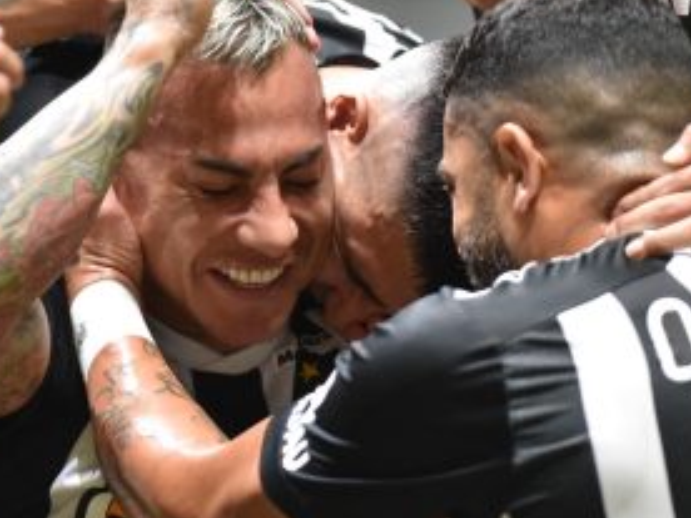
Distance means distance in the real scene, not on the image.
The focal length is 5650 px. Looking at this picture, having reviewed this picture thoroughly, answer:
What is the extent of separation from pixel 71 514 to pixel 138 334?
1.85 ft

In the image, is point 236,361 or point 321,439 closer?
point 321,439

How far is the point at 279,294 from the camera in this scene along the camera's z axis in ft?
30.7

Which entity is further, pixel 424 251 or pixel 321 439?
pixel 424 251

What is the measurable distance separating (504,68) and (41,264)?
2.47ft

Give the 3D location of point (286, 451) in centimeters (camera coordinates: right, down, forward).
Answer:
(-8, 27, 798)

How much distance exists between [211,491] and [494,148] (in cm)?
68

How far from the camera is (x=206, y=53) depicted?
9190 mm

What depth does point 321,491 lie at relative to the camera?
310 inches

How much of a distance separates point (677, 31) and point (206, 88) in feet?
3.31

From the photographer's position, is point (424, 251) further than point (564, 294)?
Yes

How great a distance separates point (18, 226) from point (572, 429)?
1080mm

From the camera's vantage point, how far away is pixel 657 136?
8.23 meters

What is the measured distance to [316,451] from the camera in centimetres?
789

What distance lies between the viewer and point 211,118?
9176mm

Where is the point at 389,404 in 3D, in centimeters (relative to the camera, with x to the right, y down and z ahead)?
(6, 20, 776)

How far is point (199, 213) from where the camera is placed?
9216 millimetres

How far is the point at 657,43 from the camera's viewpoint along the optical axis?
8.34 metres

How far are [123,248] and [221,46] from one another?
375 mm

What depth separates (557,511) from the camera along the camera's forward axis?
7732 millimetres

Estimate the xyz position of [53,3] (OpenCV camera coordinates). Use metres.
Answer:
(-0.50, -0.44, 9.76)
